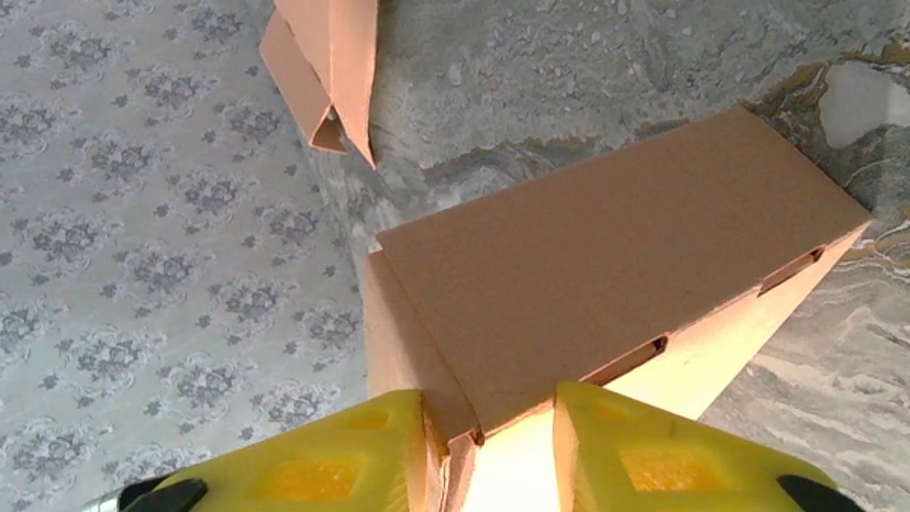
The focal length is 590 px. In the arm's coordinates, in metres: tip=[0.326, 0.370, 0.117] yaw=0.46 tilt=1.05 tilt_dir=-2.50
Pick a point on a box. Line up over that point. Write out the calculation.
Box: at (604, 267)
Spot straight below the gripper: (634, 340)
Offset right in the picture ~ -0.009 m
Offset up in the picture ~ 0.010 m
Picture right, in the arm's axes = (cos(yaw), sin(yaw)) = (cos(0.46), sin(0.46)) = (0.896, 0.444)
Picture up, in the arm's axes = (-sin(yaw), cos(yaw)) = (-0.444, 0.896)
Move = offset right * picture right + offset up * picture up = -0.009 * (0.896, 0.444) + 0.010 * (-0.444, 0.896) = (-0.013, 0.005) m
Goal = tip + move = (0.326, 0.370) + (-0.013, 0.005) = (0.313, 0.375) m
Length of the move = sqrt((-0.013)**2 + 0.005**2) = 0.014 m
Already lined up (within 0.02 m)? 0.014 < 0.02, so yes
